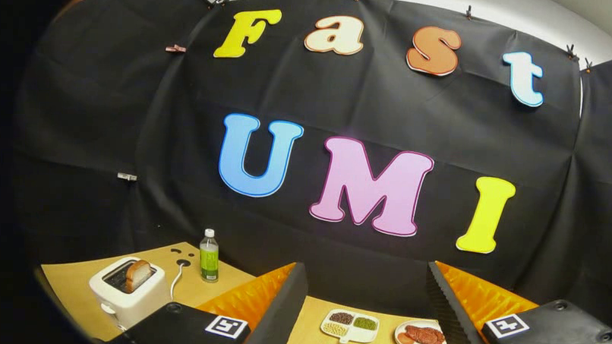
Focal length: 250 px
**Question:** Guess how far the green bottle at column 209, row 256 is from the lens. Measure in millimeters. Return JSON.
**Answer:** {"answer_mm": 712}

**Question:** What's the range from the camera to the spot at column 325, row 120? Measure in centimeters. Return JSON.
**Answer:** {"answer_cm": 80.1}

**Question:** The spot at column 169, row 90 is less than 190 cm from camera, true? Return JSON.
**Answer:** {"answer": true}

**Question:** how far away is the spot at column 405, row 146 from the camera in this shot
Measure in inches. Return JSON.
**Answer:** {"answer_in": 28.1}

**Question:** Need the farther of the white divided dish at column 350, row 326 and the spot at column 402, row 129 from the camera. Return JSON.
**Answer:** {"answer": "spot at column 402, row 129"}

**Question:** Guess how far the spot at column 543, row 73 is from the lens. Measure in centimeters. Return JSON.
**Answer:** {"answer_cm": 53.8}

